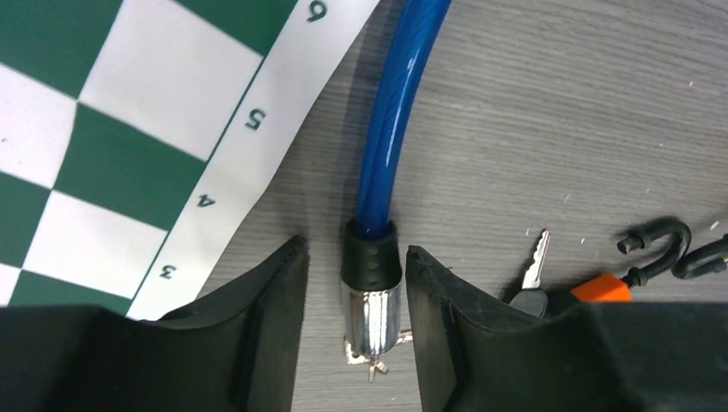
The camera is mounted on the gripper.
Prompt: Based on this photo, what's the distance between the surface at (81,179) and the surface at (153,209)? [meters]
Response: Roughly 0.023 m in a straight line.

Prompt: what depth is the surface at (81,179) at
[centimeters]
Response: Somewhere near 11.9 cm.

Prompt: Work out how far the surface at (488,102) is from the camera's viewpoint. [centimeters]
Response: 13.5 cm from the camera.

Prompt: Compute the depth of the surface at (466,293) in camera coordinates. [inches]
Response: That's 3.6 in.

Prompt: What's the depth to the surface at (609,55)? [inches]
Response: Roughly 5.3 in.

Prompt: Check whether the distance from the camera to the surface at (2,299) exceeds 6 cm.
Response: yep

